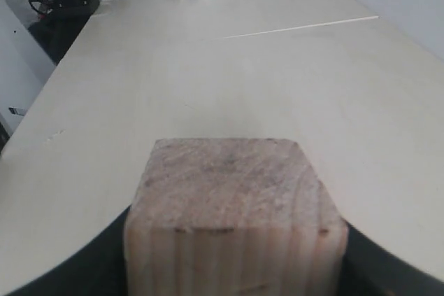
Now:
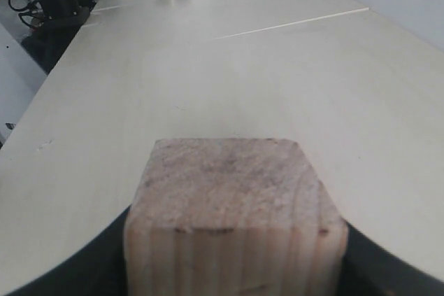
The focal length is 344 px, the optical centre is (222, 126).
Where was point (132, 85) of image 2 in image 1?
[140, 80]
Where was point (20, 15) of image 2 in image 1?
[30, 0]
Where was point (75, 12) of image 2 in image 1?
[85, 2]
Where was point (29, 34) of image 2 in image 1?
[37, 20]
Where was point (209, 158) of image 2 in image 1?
moved
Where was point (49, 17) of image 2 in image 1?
[60, 5]
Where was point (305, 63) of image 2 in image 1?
[312, 69]
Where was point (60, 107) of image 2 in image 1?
[69, 98]
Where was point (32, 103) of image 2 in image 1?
[41, 92]
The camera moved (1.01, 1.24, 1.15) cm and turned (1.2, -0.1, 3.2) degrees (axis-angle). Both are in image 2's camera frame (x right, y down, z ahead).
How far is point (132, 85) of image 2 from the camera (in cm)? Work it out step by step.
Match in image 1: (140, 80)
Lens distortion: small
Without the rotation = (140, 80) rotated by (-1.2, 0.1, -3.2) degrees = (139, 92)
Parallax in x = 139 - 132 = 7 px, too small to triangulate
Depth ≈ 62.9 cm
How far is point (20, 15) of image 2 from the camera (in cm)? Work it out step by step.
Match in image 1: (30, 0)
Lens distortion: small
Without the rotation = (30, 0) rotated by (-1.2, 0.1, -3.2) degrees = (26, 19)
Parallax in x = 26 - 20 = 6 px, too small to triangulate
Depth ≈ 110.2 cm
